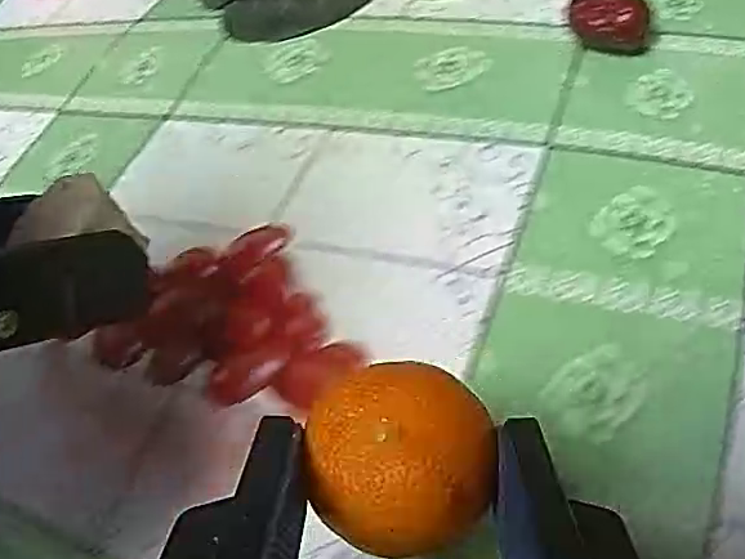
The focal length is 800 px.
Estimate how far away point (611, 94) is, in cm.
22.3
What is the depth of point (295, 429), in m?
0.116
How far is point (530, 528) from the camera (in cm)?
9.1
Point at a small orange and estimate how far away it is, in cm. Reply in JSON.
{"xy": [397, 439], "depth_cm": 10.9}
